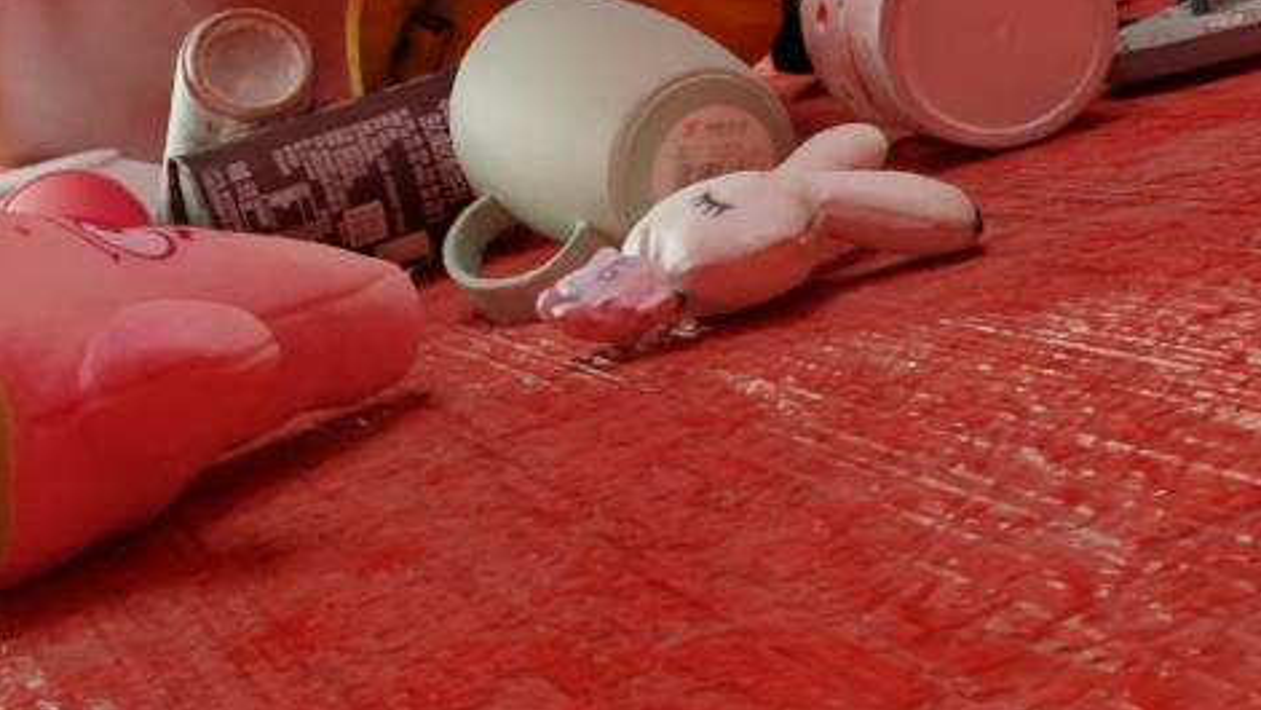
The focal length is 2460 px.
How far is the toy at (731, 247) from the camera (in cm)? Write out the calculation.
Endpoints: (537, 308), (959, 190)
Physical size ≈ 11.9 cm
Size in pixels = sqrt((959 - 537)^2 + (308 - 190)^2) = 438 px
Depth = focal length * physical size / size in pixels = 2460 * 11.9 / 438 = 66.8 cm
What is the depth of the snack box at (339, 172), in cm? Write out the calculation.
Endpoints: (165, 219), (451, 132)
Physical size ≈ 11.0 cm
Size in pixels = sqrt((451 - 165)^2 + (219 - 132)^2) = 299 px
Depth = focal length * physical size / size in pixels = 2460 * 11.0 / 299 = 90.5 cm
